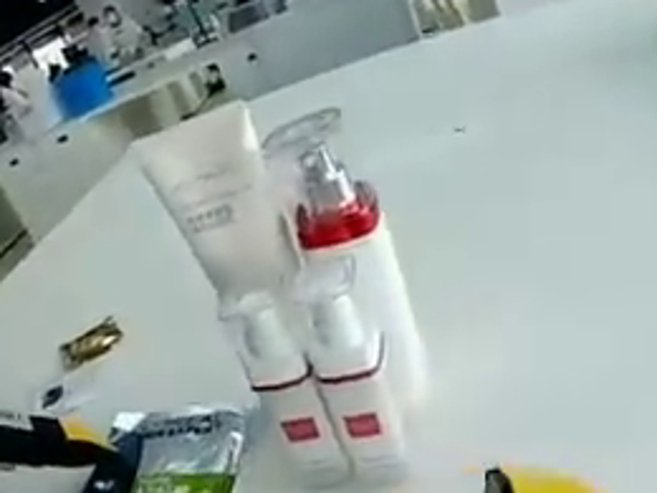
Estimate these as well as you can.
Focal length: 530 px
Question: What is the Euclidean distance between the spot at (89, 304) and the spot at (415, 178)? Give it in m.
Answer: 0.382 m

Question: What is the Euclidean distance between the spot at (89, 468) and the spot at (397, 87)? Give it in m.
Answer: 0.727 m

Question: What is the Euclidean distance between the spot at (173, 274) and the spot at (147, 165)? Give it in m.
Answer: 0.326 m

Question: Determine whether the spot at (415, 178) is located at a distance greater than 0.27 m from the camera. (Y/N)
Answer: Y

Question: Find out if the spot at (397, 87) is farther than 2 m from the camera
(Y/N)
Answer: N

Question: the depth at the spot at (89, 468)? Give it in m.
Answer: 0.319 m from the camera.

